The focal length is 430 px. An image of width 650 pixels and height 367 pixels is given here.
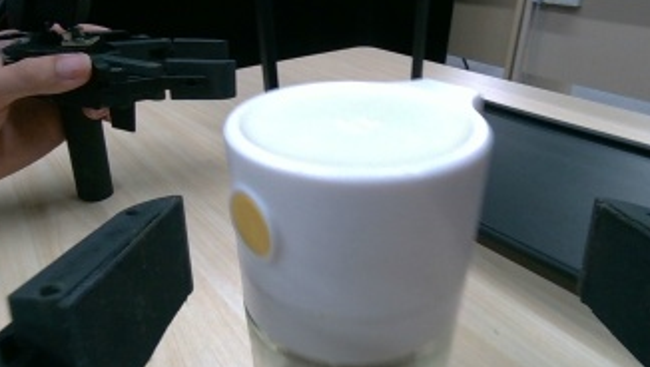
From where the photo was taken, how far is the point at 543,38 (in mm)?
1465

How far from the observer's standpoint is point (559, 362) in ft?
0.550

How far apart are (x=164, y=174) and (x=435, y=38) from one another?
1.301 m

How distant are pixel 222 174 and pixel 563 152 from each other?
25.6 cm

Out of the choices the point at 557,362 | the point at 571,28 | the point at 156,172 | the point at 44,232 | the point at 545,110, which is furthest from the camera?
the point at 571,28

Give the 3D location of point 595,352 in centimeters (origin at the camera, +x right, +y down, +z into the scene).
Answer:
(11.1, 6.9, 17.2)

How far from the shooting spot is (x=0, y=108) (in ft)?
0.648

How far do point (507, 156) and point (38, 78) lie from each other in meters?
0.290

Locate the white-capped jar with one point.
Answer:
[359,234]

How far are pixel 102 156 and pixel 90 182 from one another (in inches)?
0.62

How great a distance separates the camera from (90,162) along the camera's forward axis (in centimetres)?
24.1

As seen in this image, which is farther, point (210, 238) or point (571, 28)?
point (571, 28)

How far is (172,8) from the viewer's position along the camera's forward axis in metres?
0.942

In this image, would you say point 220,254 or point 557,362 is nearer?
point 557,362

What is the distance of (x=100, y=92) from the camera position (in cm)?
19.8

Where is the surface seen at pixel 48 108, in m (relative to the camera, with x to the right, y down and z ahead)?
(-0.143, -0.039, 0.230)

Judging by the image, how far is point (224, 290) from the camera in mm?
204

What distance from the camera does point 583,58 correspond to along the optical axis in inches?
54.07
